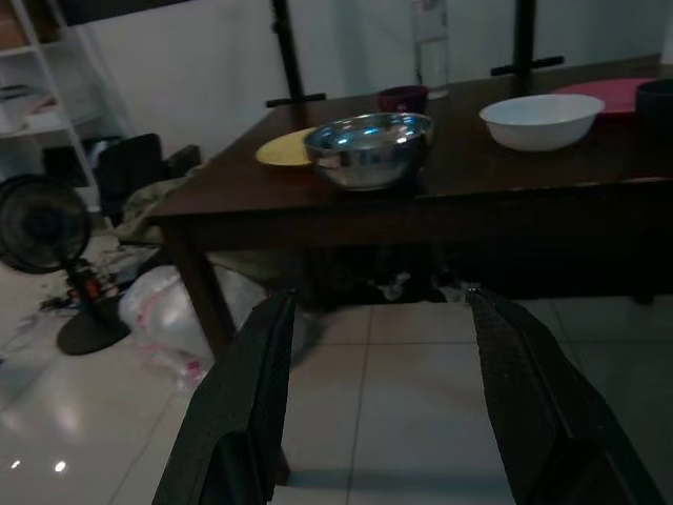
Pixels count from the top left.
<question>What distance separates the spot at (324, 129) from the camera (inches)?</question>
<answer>23.0 inches</answer>
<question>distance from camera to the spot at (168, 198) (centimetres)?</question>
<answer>64.5 centimetres</answer>
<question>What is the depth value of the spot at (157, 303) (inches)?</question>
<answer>46.7 inches</answer>
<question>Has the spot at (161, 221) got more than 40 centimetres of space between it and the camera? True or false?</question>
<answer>True</answer>
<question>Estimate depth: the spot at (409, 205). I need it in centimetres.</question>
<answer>50.0 centimetres</answer>
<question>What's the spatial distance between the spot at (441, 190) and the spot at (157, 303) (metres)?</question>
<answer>0.953 metres</answer>
